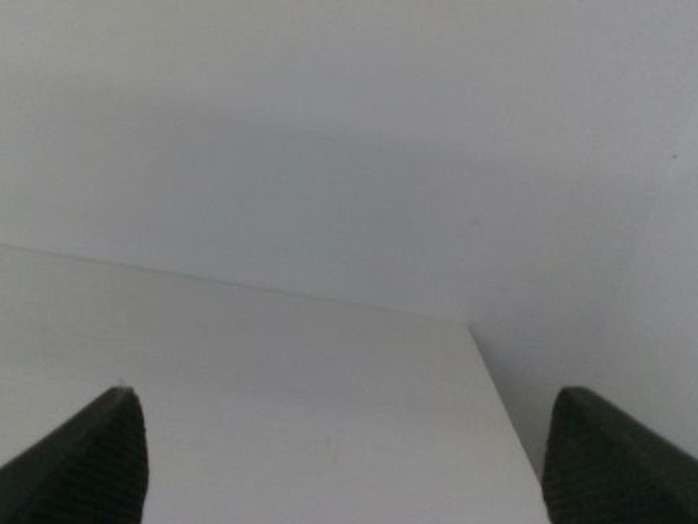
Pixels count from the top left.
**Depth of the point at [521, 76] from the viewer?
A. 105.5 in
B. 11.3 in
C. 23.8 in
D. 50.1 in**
C.

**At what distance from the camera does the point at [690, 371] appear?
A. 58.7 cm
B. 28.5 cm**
A.

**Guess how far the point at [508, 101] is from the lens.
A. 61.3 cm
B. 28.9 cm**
A.

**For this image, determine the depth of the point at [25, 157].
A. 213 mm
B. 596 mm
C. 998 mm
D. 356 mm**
B.

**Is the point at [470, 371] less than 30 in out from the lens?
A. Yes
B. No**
A.

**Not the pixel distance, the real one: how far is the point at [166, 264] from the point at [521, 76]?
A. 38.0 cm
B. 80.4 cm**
A.

